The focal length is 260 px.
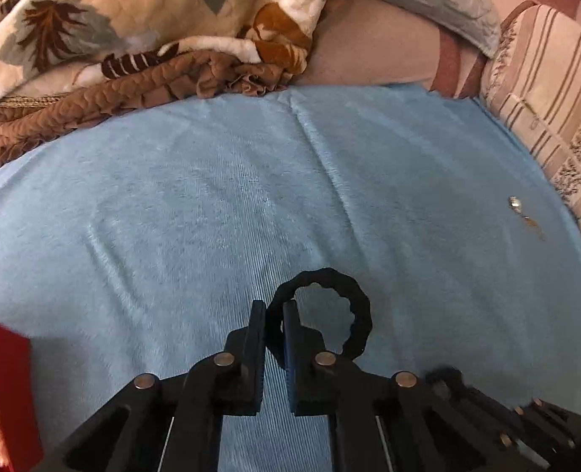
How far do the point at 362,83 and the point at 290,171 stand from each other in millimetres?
252

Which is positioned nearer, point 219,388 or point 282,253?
point 219,388

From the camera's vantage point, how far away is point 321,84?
31.4 centimetres

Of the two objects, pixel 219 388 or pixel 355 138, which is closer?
pixel 219 388

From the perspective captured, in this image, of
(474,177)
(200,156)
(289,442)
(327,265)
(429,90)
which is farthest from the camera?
(429,90)

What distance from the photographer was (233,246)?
157mm

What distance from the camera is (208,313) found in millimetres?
133

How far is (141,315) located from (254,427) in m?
0.09

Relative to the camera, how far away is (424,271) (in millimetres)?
166

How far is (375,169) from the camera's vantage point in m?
0.21

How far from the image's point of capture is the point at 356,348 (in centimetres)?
12.0

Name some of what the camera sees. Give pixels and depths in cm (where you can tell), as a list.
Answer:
- wavy black bracelet [357,308]
- blue blanket [201,211]: 16.7 cm
- red box [16,380]

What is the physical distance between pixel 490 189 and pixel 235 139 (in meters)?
0.29

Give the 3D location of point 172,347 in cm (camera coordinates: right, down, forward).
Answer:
(-6.3, 6.0, 12.0)

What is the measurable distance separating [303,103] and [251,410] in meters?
0.29

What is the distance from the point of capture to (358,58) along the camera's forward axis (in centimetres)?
30.2

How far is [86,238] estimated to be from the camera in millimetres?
142

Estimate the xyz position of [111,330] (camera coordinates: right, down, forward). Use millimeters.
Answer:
(-103, 55, 116)
